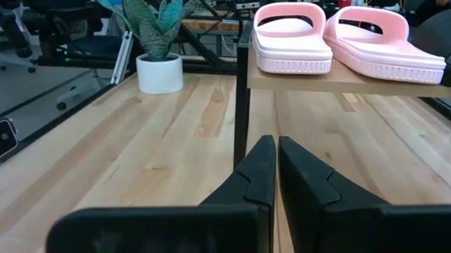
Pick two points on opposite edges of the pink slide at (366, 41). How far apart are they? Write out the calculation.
Physical size ≈ 12.7 cm
Edges: (325, 33), (429, 54)
Size in pixels = √((429 - 325)² + (54 - 33)²) = 106 px
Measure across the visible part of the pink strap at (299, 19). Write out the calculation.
Physical size ≈ 9.4 cm
Edges: (254, 19), (325, 19)
Size in pixels = 325 - 254 = 71 px
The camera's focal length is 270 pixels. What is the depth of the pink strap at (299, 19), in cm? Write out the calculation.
Distance from the camera = focal length · physical size / size in pixels = 270 · 9.4 / 71 = 35.7 cm
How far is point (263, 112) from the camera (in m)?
0.551
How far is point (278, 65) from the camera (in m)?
0.265
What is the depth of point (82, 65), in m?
0.776
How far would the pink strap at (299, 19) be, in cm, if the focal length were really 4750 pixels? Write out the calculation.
Distance from the camera = focal length · physical size / size in pixels = 4750 · 9.4 / 71 = 628.9 cm
